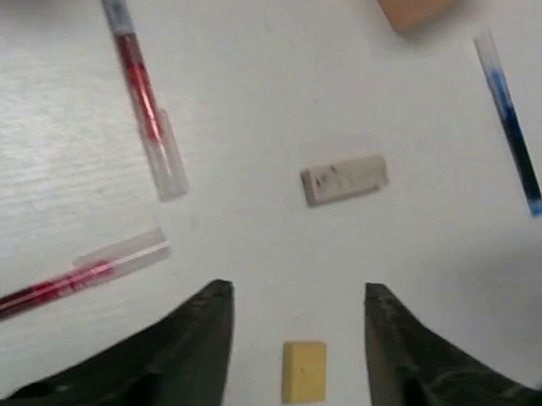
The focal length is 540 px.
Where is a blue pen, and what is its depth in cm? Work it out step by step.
Position in the image: (486, 48)
Endpoints: (482, 35), (541, 216)
Size in pixels = sqrt((541 - 482)**2 + (216 - 35)**2) = 190 px
True size ~ 14.2 cm
Distance from the camera = focal length * true size / size in pixels = 540 * 14.2 / 190 = 40.4 cm
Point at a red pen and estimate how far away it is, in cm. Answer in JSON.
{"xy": [158, 142], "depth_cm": 27.6}
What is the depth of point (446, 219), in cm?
36.9
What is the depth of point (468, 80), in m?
0.386
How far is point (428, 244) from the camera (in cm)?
36.1
